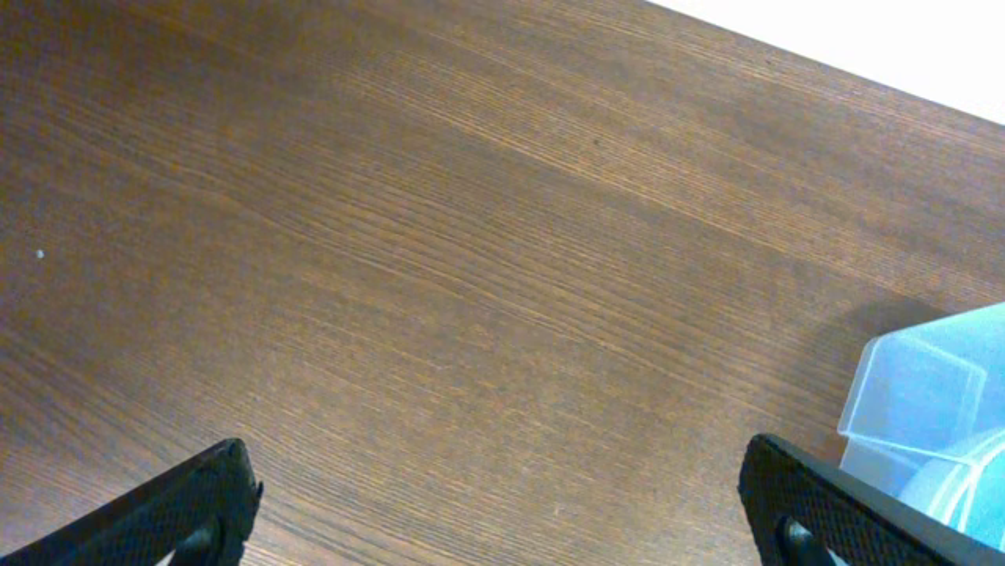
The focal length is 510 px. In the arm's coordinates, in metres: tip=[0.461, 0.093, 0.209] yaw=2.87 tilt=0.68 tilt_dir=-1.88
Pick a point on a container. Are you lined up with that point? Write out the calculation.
Container: at (922, 417)
Going straight down, the gripper lands at: (493, 421)
Offset right in the image ~ 0.260 m
Offset up in the image ~ 0.003 m
Image right, in the arm's axes = (cos(yaw), sin(yaw)) = (cos(2.87), sin(2.87)) = (-0.963, 0.268)
Image up, in the arm's axes = (-sin(yaw), cos(yaw)) = (-0.268, -0.963)
Move = offset right * image right + offset up * image up = 0.260 * (-0.963, 0.268) + 0.003 * (-0.268, -0.963) = (-0.251, 0.067) m
Target = tip + move = (0.461, 0.093) + (-0.251, 0.067) = (0.210, 0.160) m
Length of the move = sqrt((-0.251)**2 + 0.067**2) = 0.260 m
Lined up (within 0.02 m)? 0.260 >= 0.02, so no
